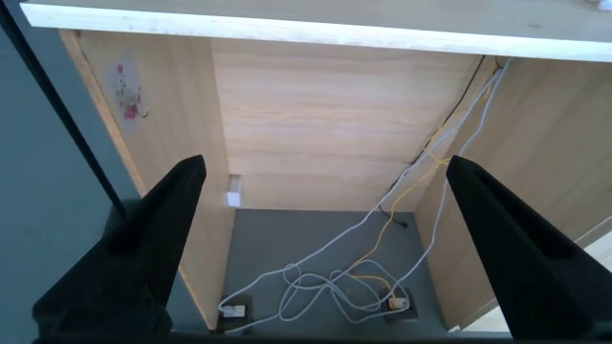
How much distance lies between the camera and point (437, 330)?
1073 millimetres

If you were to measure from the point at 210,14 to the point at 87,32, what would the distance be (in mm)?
154

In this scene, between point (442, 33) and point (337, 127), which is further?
point (337, 127)

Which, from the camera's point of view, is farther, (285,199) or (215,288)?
(285,199)

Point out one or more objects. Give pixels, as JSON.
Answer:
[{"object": "floor cables", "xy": [345, 277]}]

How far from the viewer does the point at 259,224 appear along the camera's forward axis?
1.239m

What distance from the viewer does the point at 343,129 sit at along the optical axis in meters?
0.992

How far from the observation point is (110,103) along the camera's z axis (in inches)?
14.10

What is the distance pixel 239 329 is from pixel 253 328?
4.5cm

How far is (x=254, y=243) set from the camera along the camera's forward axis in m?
1.186

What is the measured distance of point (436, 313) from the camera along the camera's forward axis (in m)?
1.090

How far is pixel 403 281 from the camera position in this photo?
114.4cm

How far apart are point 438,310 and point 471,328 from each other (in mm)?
143

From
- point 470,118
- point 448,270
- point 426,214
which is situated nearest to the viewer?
point 470,118

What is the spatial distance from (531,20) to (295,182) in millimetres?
920

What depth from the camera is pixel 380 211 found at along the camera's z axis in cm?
130.5

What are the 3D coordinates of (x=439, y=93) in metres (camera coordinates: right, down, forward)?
(0.367, -0.241, 0.905)

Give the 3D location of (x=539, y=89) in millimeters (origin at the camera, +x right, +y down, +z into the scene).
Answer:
(516, -201, 724)
